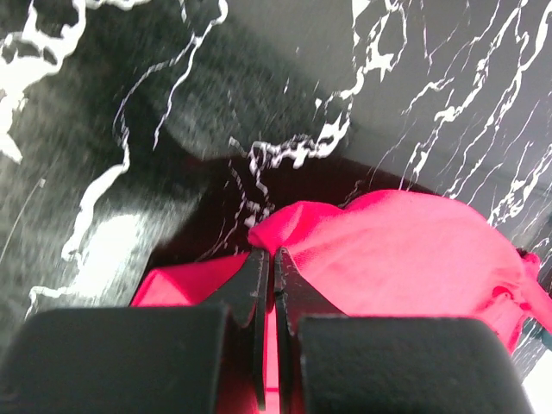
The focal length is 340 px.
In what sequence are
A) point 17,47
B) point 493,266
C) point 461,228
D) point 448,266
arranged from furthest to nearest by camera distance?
point 493,266
point 448,266
point 461,228
point 17,47

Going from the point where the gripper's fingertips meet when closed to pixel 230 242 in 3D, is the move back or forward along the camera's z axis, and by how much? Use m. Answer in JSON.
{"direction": "forward", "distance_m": 0.042}

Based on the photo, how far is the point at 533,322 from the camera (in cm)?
58.2

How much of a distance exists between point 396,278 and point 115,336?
0.969ft

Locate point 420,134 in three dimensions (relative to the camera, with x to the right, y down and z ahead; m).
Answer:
(0.100, -0.053, 0.234)

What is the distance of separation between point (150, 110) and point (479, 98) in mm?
236

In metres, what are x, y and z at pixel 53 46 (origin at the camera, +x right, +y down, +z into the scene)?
(-0.079, -0.058, 0.118)

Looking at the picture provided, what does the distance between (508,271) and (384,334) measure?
0.45m

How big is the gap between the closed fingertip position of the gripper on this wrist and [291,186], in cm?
5.8

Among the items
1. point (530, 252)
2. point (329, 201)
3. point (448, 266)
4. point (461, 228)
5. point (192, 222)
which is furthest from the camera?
point (530, 252)

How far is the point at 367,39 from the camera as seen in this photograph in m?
0.18

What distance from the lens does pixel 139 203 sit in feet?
0.51

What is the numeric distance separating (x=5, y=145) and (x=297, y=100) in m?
0.13

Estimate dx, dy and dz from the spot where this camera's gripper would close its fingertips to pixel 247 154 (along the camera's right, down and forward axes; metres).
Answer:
(-0.014, -0.048, 0.024)

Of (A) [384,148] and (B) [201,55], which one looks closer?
(B) [201,55]

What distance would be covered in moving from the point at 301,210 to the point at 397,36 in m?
0.12

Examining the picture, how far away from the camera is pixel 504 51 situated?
24.2cm

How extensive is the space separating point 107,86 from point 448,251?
311mm

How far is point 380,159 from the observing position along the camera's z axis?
22.4 centimetres

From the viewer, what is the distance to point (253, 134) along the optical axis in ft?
0.56

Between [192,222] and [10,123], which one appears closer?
[10,123]

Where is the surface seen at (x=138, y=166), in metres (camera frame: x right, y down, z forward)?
(-0.062, -0.020, 0.149)

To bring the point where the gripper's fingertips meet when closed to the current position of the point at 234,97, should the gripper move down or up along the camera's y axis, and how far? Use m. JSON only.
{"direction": "up", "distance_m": 0.072}

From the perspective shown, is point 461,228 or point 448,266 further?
point 448,266

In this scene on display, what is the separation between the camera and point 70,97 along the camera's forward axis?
126 mm

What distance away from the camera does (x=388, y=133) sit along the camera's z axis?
0.22 m

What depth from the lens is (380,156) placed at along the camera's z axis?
0.22m
